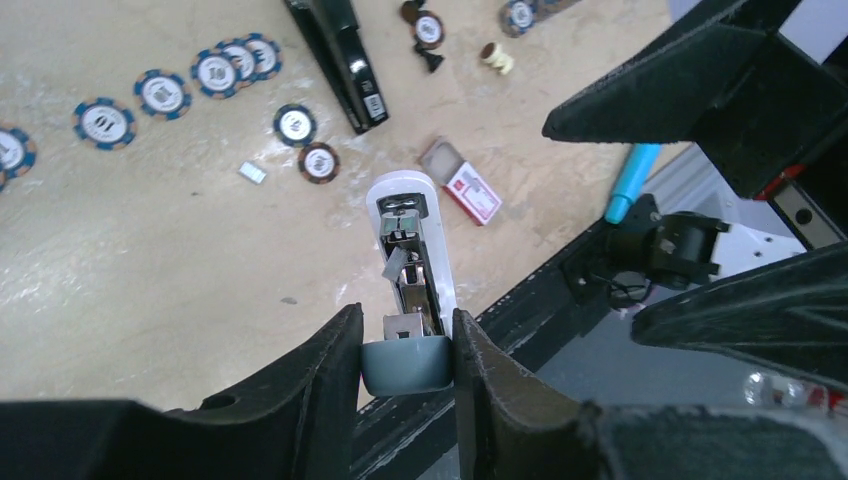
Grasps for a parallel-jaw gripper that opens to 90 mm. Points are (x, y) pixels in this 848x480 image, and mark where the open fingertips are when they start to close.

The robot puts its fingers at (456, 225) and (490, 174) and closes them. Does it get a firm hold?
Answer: Yes

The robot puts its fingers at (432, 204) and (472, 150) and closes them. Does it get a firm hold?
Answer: Yes

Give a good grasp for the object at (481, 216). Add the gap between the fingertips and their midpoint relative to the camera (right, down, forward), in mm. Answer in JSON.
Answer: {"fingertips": [[454, 214], [484, 175]], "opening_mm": 60, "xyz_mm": [44, -56, 489]}

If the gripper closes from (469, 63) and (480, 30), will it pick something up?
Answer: No

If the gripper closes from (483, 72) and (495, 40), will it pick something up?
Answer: Yes

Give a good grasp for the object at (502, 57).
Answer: [[468, 39], [524, 73]]

